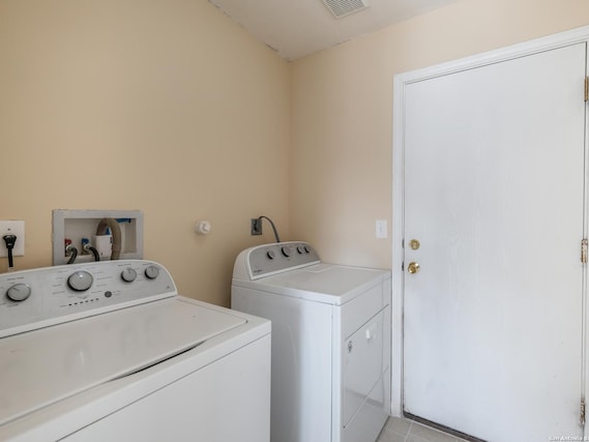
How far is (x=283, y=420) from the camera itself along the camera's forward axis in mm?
1360

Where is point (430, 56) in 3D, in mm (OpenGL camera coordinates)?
(806, 973, -1653)

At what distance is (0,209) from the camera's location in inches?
39.4

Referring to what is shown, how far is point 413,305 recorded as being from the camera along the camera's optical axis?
1708 mm

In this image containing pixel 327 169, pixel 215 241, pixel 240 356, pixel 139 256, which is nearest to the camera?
pixel 240 356

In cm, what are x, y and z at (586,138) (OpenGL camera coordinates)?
(134, 38, -125)

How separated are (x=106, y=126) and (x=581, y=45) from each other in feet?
7.08

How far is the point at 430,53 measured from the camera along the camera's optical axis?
165 cm

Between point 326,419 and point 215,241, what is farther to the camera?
point 215,241

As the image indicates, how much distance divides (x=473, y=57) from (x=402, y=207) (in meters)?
0.89

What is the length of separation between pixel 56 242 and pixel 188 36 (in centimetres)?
118

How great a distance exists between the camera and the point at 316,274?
1.67m

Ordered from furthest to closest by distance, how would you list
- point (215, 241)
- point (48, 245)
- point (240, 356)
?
1. point (215, 241)
2. point (48, 245)
3. point (240, 356)

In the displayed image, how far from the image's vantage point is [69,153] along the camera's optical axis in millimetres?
1143

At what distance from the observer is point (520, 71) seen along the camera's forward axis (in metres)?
1.40

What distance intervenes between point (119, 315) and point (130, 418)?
1.65 feet

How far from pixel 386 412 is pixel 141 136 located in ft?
6.68

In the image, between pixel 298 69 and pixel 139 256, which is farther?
pixel 298 69

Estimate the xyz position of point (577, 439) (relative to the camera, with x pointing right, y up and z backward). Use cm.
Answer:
(134, -103, -129)

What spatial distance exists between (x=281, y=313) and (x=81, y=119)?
1166 millimetres

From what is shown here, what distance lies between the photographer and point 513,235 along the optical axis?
142cm

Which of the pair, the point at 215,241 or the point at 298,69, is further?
the point at 298,69

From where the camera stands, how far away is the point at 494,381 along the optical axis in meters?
1.48
